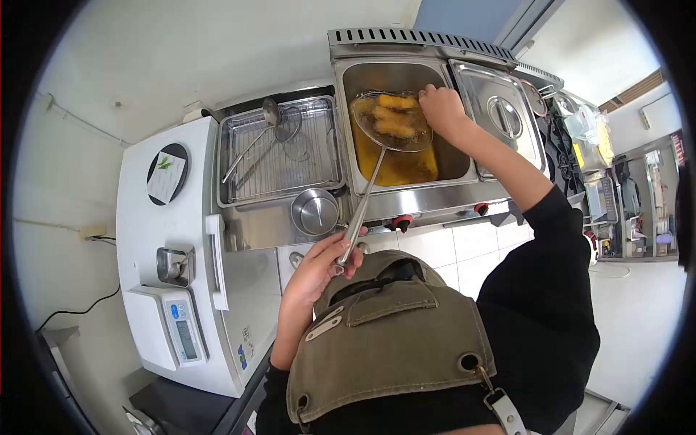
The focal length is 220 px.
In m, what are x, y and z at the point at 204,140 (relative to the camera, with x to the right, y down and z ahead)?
(-0.464, -0.236, 0.552)

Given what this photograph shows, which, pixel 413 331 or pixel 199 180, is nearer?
pixel 413 331

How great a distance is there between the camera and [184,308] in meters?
0.45

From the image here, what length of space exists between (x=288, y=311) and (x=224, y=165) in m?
0.56

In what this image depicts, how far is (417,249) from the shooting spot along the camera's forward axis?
1.39 metres

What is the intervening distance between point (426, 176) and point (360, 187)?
8.99 inches

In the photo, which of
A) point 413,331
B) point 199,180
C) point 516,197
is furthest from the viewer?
point 199,180

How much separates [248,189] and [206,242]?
23.3cm

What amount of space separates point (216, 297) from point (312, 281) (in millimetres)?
444

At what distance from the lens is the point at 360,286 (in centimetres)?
45.9

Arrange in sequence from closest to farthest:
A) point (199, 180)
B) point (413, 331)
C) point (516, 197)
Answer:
point (413, 331), point (516, 197), point (199, 180)

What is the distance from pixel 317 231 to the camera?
2.294ft

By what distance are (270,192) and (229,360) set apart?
0.58 meters

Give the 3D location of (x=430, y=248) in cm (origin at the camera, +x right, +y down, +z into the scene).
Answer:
(51.2, 21.6, 140.6)

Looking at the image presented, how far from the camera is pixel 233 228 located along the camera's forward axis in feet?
2.18

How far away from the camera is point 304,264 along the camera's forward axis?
298 mm

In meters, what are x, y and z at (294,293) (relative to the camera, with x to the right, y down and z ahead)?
(-0.082, 0.109, 0.291)

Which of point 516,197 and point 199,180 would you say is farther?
point 199,180

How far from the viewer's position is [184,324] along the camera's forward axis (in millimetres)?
436

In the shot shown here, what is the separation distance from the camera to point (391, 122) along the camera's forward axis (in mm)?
518

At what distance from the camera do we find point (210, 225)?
55.3 centimetres

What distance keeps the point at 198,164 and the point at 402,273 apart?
643 mm
